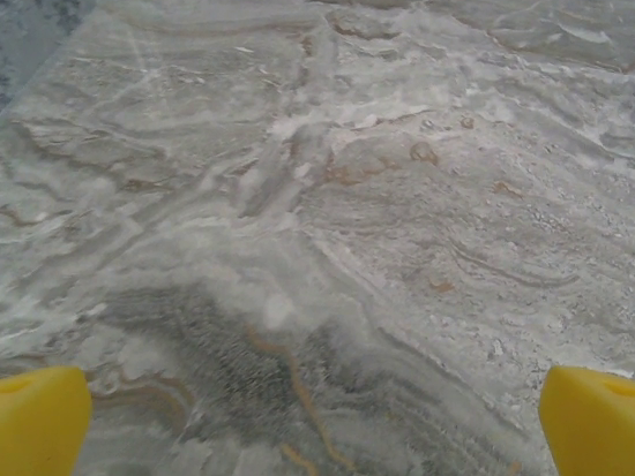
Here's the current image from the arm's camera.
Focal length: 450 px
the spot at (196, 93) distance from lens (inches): 10.2
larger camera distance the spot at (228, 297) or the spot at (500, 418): spot at (228, 297)
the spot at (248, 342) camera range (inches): 6.8
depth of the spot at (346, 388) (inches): 6.4
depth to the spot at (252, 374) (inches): 6.5
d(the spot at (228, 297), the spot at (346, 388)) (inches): 2.3
